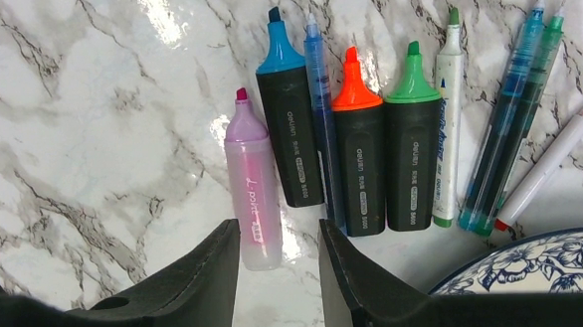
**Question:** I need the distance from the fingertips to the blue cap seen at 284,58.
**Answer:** Approximately 3.1 in

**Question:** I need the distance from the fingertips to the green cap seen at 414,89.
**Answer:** Approximately 3.7 in

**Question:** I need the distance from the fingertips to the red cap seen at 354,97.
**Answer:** Approximately 3.0 in

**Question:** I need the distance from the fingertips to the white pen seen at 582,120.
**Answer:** Approximately 6.5 in

